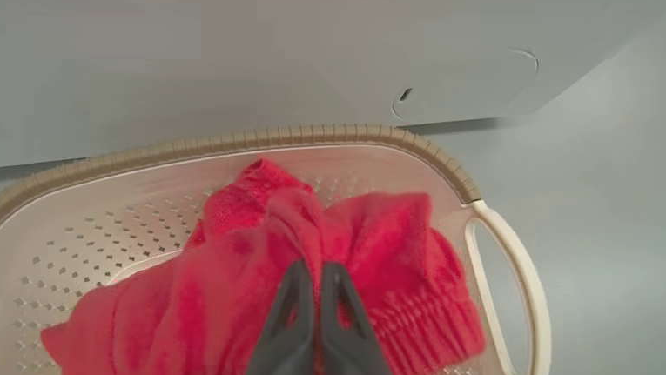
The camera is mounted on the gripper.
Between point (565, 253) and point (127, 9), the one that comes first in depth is point (127, 9).
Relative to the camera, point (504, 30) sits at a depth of 26.8 cm.
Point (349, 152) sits 23.8 cm from the camera.
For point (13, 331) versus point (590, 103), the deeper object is point (590, 103).
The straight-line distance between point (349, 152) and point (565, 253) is 28.7 cm.
